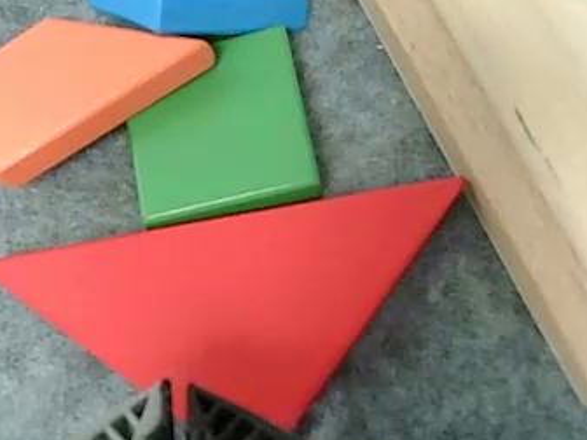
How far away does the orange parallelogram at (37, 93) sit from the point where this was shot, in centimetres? around 16.5 centimetres
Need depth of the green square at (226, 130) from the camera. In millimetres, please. around 164 millimetres
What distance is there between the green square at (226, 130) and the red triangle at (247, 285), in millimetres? around 34 millimetres
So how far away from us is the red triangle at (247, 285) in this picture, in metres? around 0.149 metres
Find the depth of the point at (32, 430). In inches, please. around 6.0 inches
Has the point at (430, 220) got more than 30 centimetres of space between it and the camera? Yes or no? no
